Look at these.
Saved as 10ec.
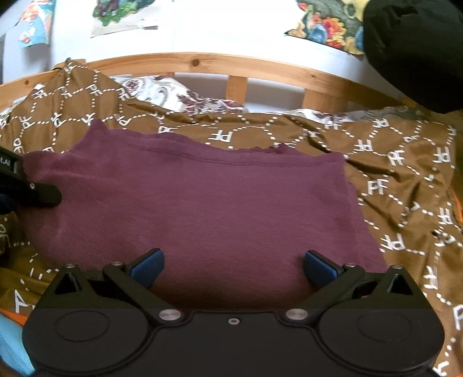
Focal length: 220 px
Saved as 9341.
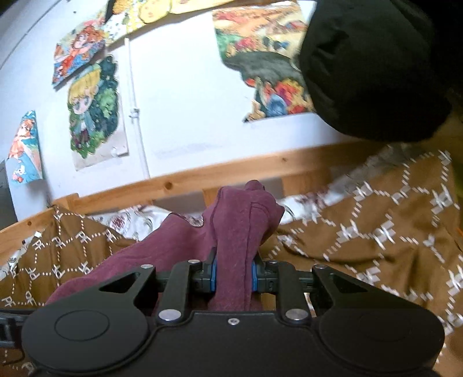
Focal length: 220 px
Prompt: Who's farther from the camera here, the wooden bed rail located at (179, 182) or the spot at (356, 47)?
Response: the wooden bed rail located at (179, 182)

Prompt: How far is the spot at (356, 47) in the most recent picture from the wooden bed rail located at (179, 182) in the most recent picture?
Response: 460 millimeters

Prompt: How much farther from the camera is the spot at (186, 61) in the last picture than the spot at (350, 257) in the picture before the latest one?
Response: 328 millimeters

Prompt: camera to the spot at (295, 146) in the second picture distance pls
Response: 524 millimeters

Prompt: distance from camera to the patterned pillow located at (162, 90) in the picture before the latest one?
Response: 435 millimeters

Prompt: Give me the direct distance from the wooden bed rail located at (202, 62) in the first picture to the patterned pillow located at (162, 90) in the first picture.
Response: 118 millimeters

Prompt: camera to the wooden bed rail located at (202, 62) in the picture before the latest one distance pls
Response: 439 millimeters

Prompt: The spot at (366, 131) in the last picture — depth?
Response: 258 millimeters

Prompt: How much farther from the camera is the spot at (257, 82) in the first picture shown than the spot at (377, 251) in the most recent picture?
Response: 249 millimeters

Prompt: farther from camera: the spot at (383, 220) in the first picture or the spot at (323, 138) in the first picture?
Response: the spot at (323, 138) in the first picture

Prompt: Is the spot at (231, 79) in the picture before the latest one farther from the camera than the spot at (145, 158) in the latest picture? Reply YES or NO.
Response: NO

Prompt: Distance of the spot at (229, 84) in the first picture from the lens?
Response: 467 millimeters

